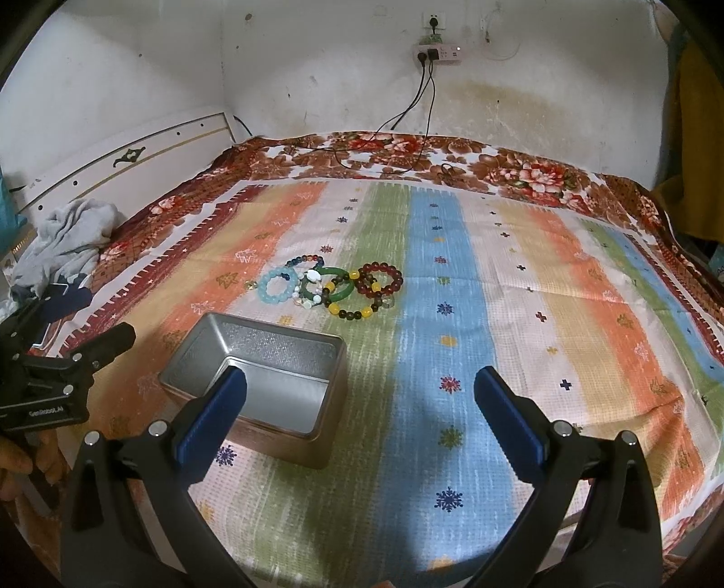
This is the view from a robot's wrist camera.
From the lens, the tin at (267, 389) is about 0.25 m away.
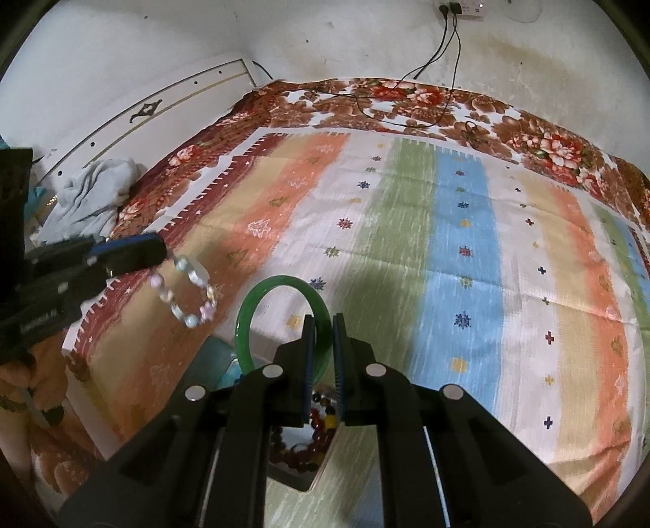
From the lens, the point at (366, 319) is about 0.28 m away.
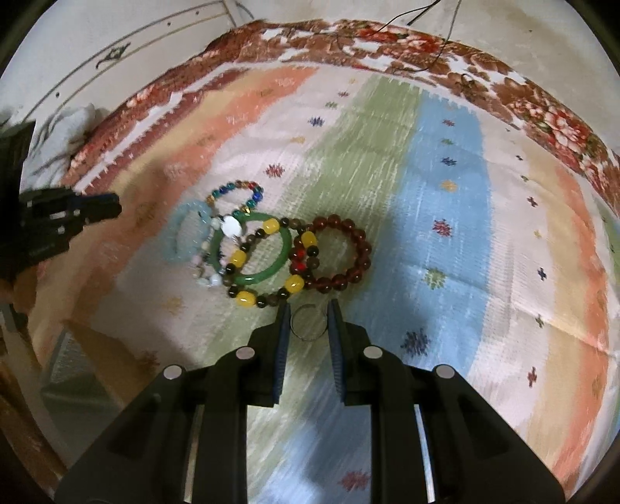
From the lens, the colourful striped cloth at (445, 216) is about 0.22 m away.
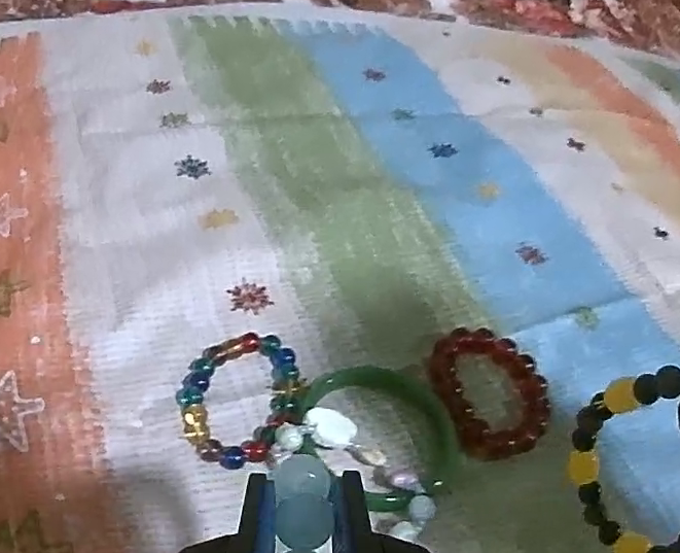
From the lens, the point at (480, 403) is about 0.30 m away.
